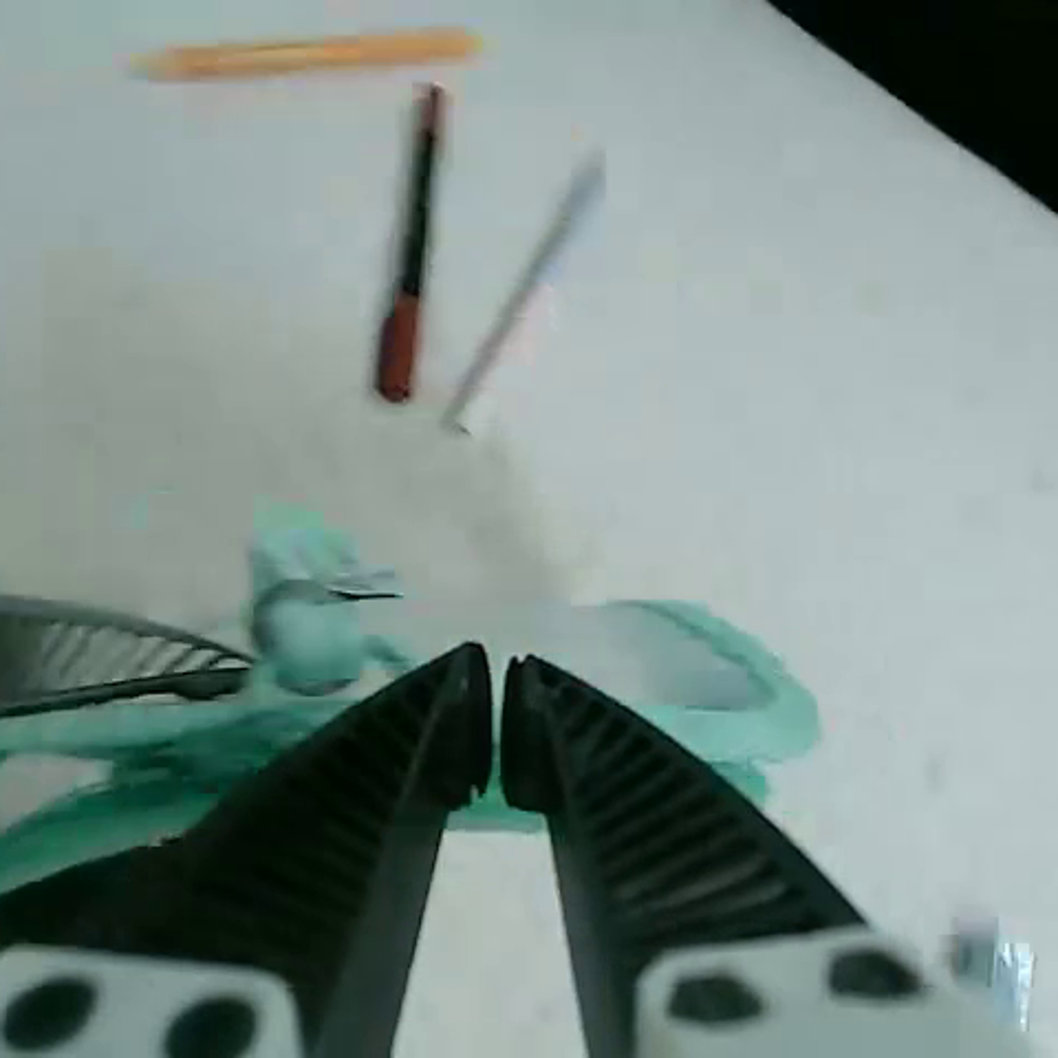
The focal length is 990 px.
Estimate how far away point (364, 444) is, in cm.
36.5
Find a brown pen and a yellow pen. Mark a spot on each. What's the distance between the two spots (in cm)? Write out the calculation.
Brown pen: pixel (408, 250), depth ≈ 38.5 cm
Yellow pen: pixel (305, 51), depth ≈ 40.4 cm
Gap in the image plane ≈ 9.6 cm
Depth gap = 40.4 - 38.5 = 1.9 cm
Straight-line distance = √(gap in the image plane² + depth gap²) = √(9.6² + 1.9²) = 9.8 cm
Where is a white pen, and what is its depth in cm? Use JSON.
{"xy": [527, 296], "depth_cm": 39.2}
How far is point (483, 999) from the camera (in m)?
0.319
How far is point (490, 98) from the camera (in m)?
0.418
